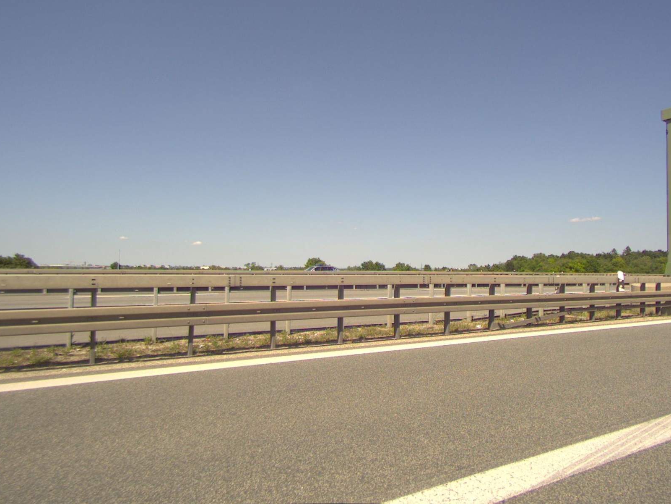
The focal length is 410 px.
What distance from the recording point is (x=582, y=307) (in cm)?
1128

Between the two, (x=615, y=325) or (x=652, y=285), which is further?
(x=652, y=285)

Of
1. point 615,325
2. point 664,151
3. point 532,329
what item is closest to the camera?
point 532,329

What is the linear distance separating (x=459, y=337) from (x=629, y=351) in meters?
2.68

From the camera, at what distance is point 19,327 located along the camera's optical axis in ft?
17.3

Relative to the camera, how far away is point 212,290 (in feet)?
27.2

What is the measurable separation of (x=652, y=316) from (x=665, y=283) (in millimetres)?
3954

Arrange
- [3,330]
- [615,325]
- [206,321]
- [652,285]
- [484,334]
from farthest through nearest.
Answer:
[652,285] > [615,325] > [484,334] > [206,321] > [3,330]

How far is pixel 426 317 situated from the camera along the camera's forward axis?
10956mm

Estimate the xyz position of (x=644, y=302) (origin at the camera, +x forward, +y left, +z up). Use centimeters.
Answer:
(1283, -969, -150)

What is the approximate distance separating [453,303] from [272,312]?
395cm

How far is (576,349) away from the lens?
6.79 meters

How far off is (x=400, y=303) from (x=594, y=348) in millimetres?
3365

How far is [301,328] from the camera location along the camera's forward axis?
9.39m

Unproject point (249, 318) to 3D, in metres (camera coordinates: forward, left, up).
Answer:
(6.73, 1.40, -1.05)

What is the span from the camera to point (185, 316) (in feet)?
20.4

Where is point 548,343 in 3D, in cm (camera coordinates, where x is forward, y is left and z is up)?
(726, -377, -155)

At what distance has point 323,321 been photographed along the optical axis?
11.1m

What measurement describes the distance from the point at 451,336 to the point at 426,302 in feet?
3.00

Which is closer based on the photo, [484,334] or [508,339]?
[508,339]

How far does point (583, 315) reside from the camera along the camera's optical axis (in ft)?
39.3

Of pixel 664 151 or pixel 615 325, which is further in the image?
pixel 664 151

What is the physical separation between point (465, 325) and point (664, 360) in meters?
4.24
